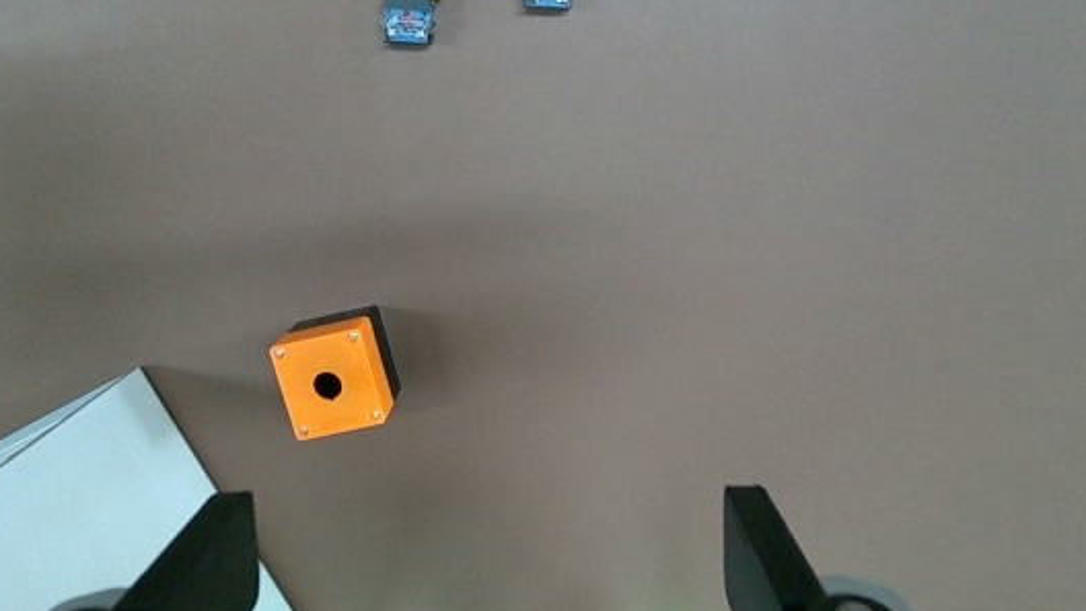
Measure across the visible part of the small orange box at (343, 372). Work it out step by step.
Actual size ≈ 8.3 cm
Opposite edges: (283, 388), (390, 360)
Apparent size = √((390 − 283)² + (388 − 360)²) = 111 px
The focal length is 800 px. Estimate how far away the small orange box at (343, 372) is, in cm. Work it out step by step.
Depth = focal length × actual size / apparent size = 800 × 8.3 / 111 = 59.8 cm
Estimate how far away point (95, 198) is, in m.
0.644
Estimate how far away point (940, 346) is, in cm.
64.9
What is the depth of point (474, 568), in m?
0.697
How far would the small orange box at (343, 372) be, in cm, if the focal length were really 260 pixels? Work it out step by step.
Depth = focal length × actual size / apparent size = 260 × 8.3 / 111 = 19.4 cm
